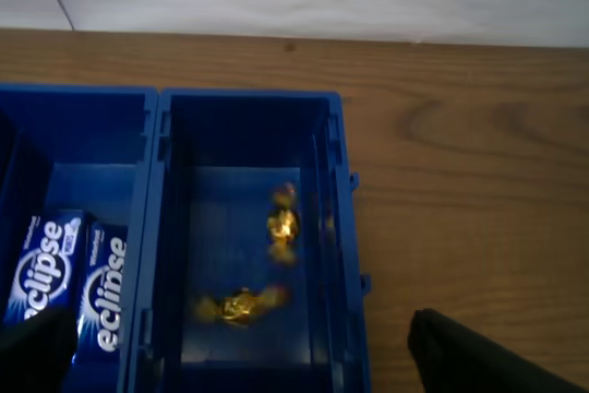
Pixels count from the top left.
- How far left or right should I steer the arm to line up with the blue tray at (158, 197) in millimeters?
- left by 43 mm
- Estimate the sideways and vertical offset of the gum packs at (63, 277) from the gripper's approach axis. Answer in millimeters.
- left by 107 mm, down by 62 mm
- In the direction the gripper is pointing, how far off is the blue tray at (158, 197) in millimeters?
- 75 mm
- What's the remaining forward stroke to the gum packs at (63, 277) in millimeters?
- 83 mm
